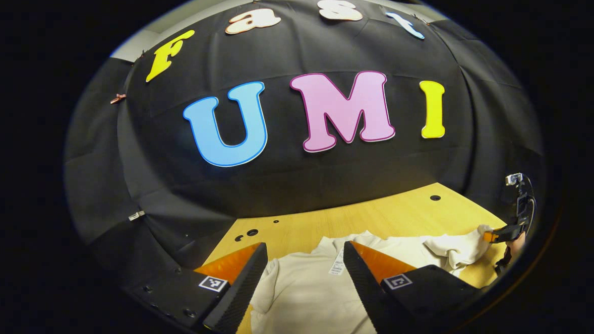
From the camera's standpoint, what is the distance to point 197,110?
49.4cm

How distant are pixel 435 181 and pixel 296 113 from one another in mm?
776

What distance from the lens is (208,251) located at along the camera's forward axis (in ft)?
2.171

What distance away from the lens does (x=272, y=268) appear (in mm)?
388

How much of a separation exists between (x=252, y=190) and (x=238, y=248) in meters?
0.284

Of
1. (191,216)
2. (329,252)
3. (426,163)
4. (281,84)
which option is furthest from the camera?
(191,216)

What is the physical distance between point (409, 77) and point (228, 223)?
1.168 m

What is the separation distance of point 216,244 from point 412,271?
0.914 metres

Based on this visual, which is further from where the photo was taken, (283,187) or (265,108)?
(283,187)

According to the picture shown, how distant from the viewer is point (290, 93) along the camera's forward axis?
1.629 feet

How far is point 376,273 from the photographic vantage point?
7.2 centimetres

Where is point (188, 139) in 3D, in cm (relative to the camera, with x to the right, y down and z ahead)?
(-43.8, -12.8, 53.7)

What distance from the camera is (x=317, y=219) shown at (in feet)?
2.146

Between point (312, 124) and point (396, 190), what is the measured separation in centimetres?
50.4

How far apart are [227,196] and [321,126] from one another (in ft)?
1.704

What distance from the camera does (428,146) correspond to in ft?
1.768

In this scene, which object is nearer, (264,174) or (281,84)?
(281,84)

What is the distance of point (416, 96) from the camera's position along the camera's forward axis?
467 mm

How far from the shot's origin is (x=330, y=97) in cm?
49.3

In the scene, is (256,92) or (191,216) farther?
(191,216)

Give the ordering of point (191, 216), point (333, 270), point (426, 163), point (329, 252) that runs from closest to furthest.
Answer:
point (333, 270) < point (329, 252) < point (426, 163) < point (191, 216)

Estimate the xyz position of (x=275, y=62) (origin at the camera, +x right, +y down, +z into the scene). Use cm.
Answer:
(-8.1, -42.4, 45.7)

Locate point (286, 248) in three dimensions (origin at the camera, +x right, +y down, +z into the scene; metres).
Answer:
(-0.041, 0.328, 0.509)
